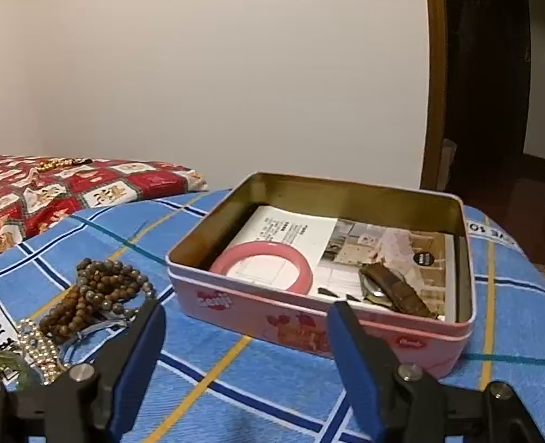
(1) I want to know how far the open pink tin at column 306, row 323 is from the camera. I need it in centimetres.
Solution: 18.2
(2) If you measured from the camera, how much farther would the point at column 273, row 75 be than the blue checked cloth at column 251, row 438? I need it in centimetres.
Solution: 108.1
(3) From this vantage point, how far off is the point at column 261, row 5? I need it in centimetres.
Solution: 109.3
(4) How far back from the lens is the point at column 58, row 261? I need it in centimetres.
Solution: 27.3
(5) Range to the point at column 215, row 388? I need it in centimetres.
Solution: 17.2
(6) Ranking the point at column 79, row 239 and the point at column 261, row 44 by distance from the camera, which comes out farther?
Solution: point at column 261, row 44
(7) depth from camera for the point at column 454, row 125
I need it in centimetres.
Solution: 235.3
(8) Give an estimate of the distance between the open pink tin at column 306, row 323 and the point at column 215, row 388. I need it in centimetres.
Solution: 6.5
